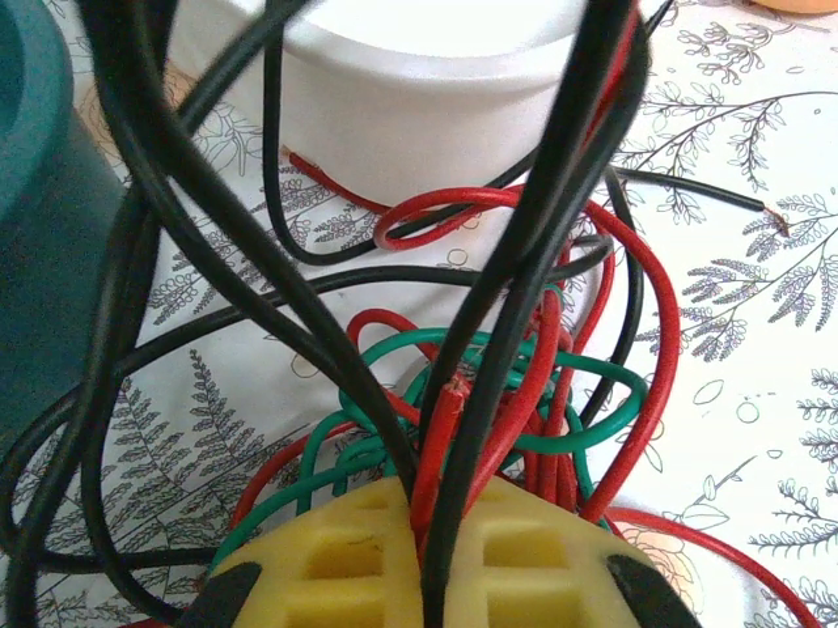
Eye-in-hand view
The white plastic tub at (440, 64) within 100 millimeters of the fingers' ends? Answer: yep
